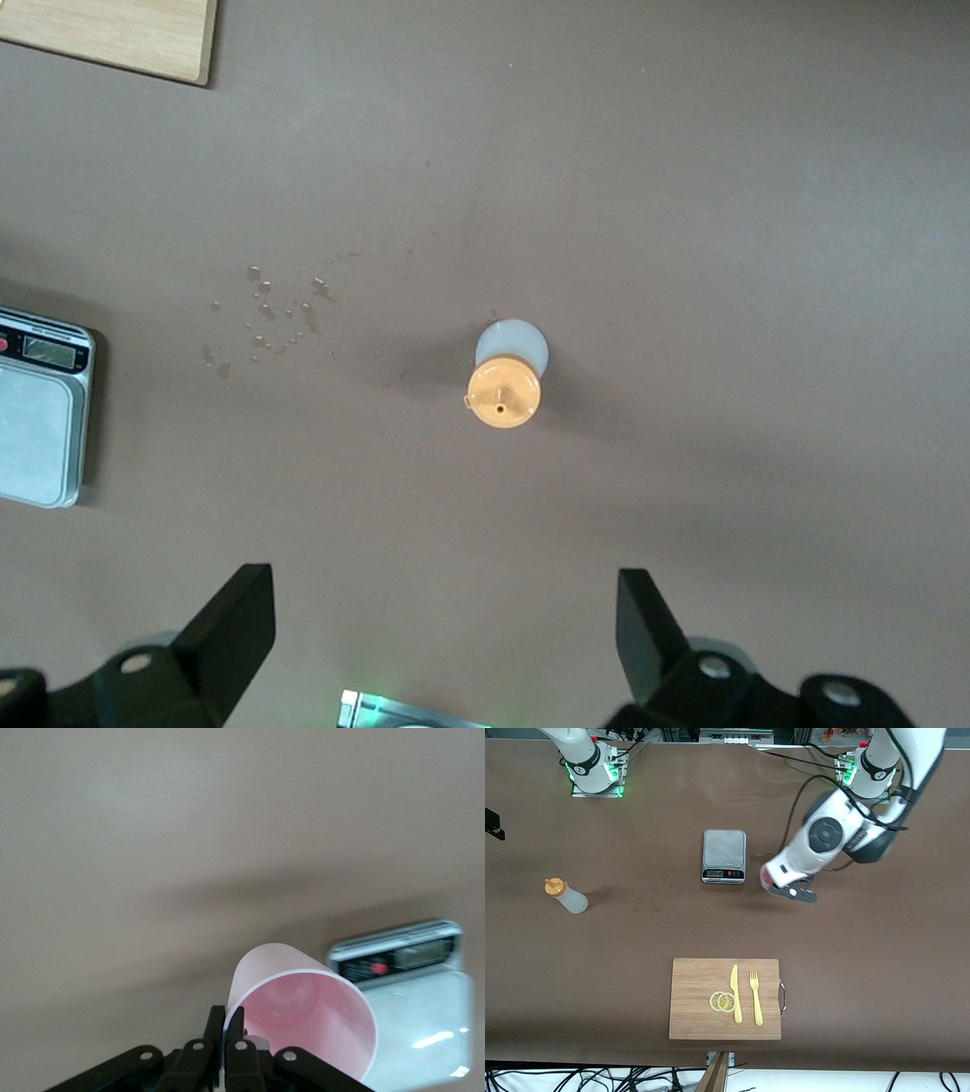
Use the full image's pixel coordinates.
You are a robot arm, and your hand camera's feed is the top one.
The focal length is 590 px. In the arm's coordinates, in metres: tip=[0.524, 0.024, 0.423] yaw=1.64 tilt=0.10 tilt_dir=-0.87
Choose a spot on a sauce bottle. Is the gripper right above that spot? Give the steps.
Sauce bottle: at (506, 378)
Spot straight below the gripper: (499, 384)
Gap right in the picture ≈ 0.005 m
Gap up in the picture ≈ 0.005 m
Picture right, in the arm's axes = (cos(yaw), sin(yaw)) = (cos(1.64), sin(1.64)) = (-0.069, 0.998)
Picture up, in the arm's axes = (-sin(yaw), cos(yaw)) = (-0.998, -0.069)
Move = gap right × picture right + gap up × picture up = 0.005 × (-0.069, 0.998) + 0.005 × (-0.998, -0.069) = (-0.005, 0.005) m
New position = tip + move = (0.524, 0.024) + (-0.005, 0.005) = (0.519, 0.029) m
Distance to move = √((-0.005)² + 0.005²) = 0.007 m
Lined up (within 0.02 m)? 0.007 < 0.02, so yes
